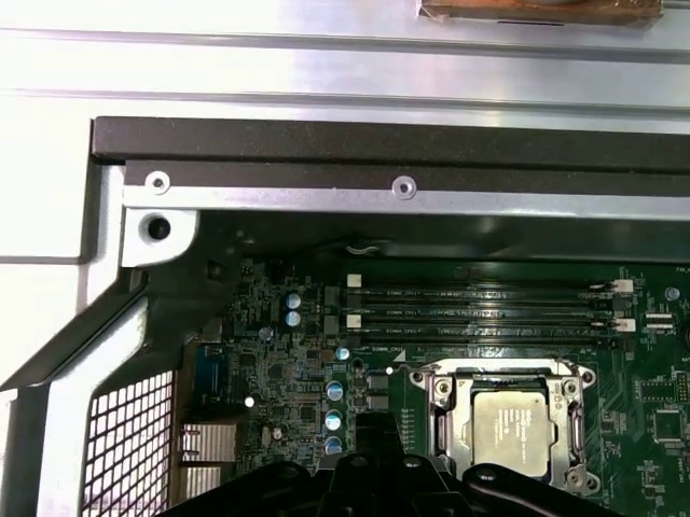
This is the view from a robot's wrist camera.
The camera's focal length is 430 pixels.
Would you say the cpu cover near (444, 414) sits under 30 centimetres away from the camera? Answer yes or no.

yes

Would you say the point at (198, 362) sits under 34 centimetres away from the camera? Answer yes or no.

yes

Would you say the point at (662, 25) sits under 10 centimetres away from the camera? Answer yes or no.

no

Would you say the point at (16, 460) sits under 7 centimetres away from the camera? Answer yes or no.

no

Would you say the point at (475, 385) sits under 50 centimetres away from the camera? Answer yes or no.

yes

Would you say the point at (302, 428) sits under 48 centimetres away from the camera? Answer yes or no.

yes

